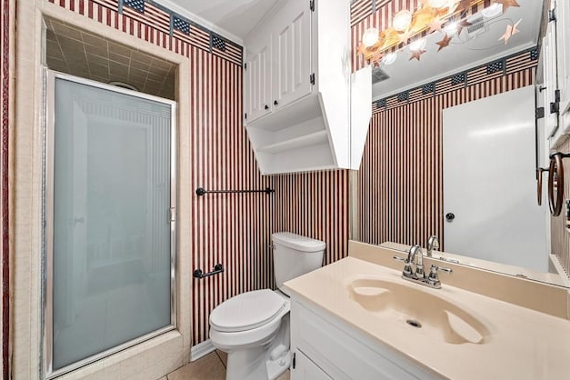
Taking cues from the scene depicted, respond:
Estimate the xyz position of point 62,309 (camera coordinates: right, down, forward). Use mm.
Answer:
(-1188, 637, 1204)

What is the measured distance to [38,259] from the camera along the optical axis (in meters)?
1.10

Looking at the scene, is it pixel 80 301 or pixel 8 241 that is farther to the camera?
pixel 80 301

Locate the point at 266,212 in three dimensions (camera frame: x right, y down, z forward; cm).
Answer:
(-17, 20, 207)

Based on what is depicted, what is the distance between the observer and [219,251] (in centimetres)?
177

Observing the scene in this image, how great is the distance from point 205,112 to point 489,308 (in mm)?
1906

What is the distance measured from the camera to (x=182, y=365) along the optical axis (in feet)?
4.98

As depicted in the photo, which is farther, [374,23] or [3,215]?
[374,23]

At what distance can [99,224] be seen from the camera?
1.30 m

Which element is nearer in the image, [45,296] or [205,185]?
[45,296]

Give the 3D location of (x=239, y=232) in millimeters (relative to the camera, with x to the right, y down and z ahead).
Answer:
(-383, 355, 1891)

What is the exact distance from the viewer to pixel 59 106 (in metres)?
1.18

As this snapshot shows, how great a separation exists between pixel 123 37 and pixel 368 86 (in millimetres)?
1491

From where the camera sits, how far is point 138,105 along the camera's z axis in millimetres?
1424

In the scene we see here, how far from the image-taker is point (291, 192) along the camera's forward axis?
1.92 m

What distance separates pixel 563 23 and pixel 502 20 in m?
0.44

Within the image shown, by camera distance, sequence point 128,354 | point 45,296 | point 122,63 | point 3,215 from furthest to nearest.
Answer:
point 122,63
point 128,354
point 45,296
point 3,215

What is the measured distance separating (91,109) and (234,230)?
1.19 metres

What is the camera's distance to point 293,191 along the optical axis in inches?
75.0

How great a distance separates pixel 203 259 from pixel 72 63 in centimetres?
166

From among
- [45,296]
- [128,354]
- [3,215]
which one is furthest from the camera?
[128,354]

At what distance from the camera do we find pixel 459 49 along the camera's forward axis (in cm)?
98

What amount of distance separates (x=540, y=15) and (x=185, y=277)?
7.15ft
